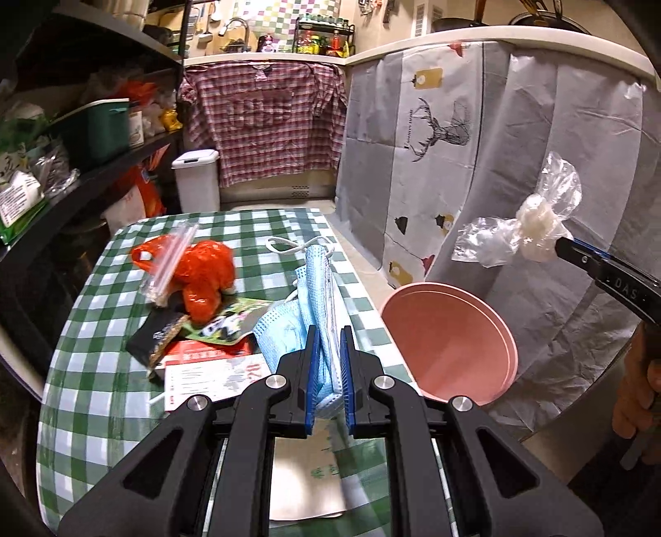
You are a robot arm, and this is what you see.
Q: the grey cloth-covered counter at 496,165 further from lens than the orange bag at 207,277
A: yes
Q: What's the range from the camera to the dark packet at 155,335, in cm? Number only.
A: 22.0
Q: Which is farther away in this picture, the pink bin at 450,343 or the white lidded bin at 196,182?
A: white lidded bin
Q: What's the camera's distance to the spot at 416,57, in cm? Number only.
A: 50.3
